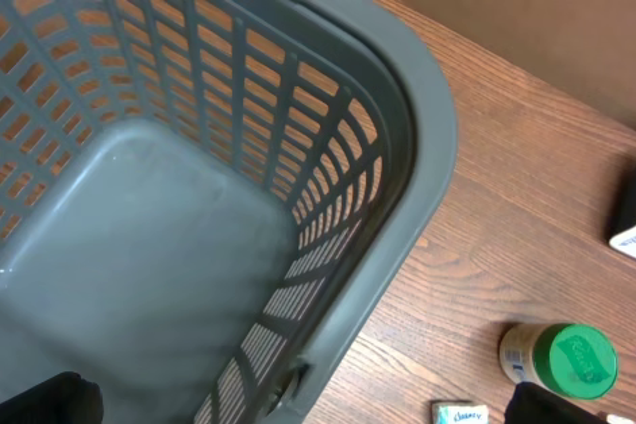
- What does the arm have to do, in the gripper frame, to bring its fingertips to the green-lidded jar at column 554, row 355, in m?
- It's 0.225 metres to the right, 0.184 metres down and 0.230 metres forward in the gripper's frame.
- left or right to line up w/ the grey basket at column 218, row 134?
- left
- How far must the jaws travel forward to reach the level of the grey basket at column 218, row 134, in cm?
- 31.7 centimetres ahead.
